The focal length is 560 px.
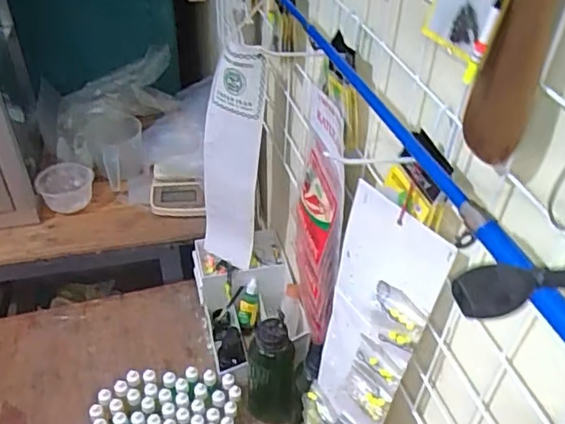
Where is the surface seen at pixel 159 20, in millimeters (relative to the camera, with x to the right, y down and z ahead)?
(-260, -406, 1193)

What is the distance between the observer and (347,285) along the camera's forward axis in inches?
20.18

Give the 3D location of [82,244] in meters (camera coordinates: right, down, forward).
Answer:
(-0.343, 0.056, 0.963)

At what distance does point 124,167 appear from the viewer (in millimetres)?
1088

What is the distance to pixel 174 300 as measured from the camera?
3.243 ft

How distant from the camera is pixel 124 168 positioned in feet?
3.56

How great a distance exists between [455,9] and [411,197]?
0.15 metres

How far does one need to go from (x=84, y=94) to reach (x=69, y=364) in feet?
1.73

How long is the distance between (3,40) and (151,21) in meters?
0.29

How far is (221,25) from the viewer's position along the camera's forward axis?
48.54 inches

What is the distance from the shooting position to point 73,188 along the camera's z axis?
105.5 centimetres

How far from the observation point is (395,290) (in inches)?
18.17

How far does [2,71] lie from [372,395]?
3.309 ft

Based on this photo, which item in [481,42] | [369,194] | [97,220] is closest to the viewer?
[481,42]

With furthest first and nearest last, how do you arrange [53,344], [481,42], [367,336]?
[53,344], [367,336], [481,42]

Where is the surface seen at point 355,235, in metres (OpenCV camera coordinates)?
(0.062, 0.020, 0.477)

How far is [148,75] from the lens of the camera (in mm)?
1167

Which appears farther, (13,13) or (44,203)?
(13,13)

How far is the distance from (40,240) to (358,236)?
0.68 meters

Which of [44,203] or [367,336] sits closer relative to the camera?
[367,336]

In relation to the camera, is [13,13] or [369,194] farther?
[13,13]

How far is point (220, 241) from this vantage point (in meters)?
0.95

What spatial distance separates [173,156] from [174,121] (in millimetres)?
101
